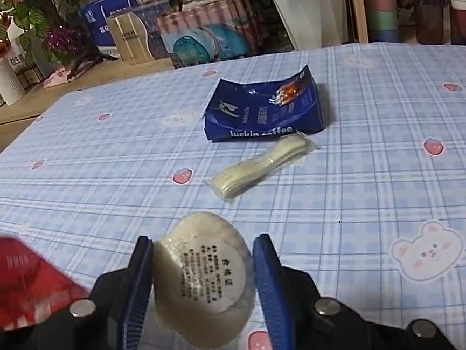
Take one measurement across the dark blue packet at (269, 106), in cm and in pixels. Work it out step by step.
Actual span ≈ 14.3 cm
Edge pixels: (204, 117), (318, 98)
Apparent span = √((318 - 204)² + (117 - 98)²) = 116 px
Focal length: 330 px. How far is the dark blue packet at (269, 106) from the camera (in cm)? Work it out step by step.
Distance from the camera = focal length × actual span / apparent span = 330 × 14.3 / 116 = 40.7 cm
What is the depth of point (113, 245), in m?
0.340
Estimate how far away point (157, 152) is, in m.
0.465
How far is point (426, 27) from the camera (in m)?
0.540
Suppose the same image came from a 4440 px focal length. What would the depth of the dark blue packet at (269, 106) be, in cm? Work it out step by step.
Distance from the camera = focal length × actual span / apparent span = 4440 × 14.3 / 116 = 547.3 cm
